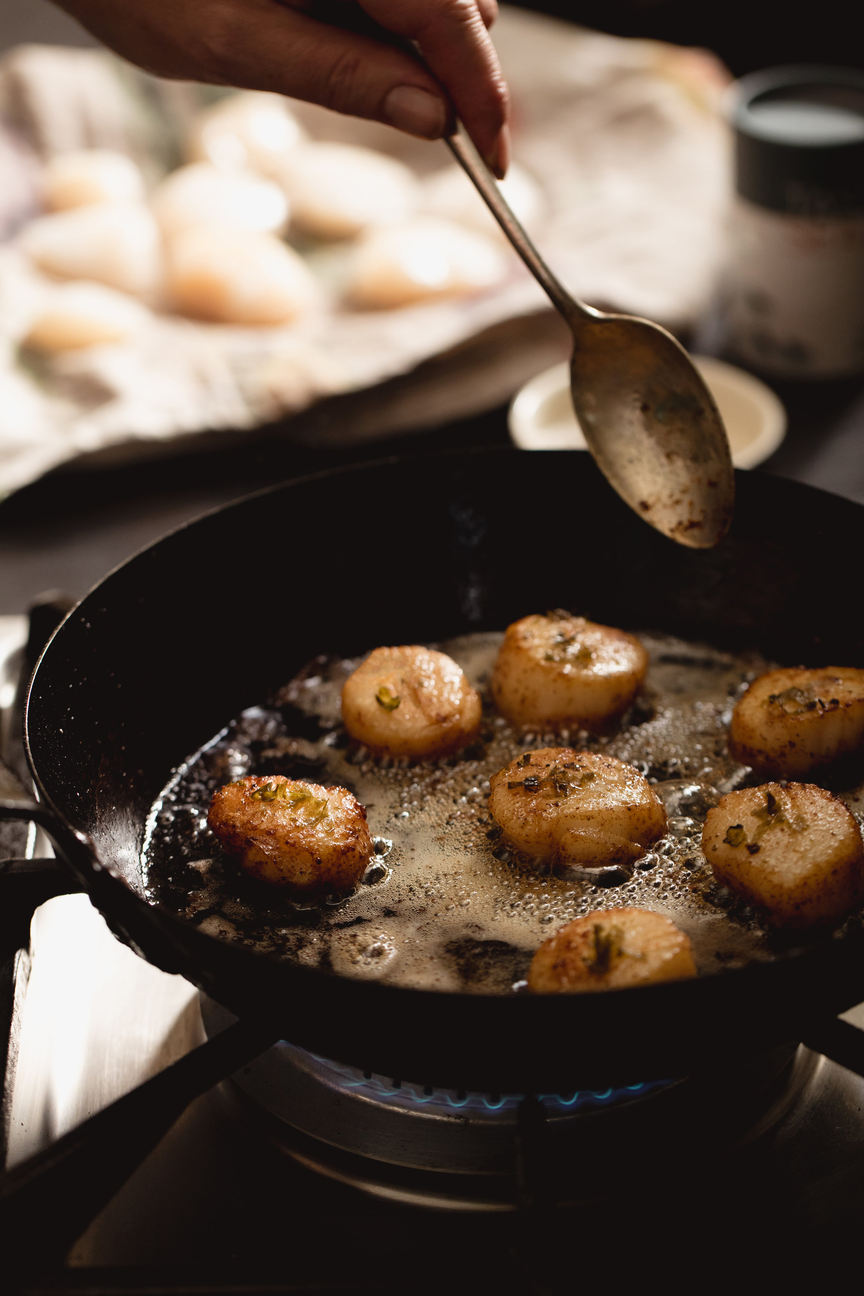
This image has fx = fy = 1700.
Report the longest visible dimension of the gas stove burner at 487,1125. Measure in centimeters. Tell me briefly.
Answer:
Judging from the image, the gas stove burner at 487,1125 is about 12.0cm long.
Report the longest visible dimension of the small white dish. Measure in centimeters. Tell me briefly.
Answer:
Judging from the image, the small white dish is about 10.1cm long.
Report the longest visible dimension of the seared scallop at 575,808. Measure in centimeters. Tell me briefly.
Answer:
Judging from the image, the seared scallop at 575,808 is about 4.3cm long.
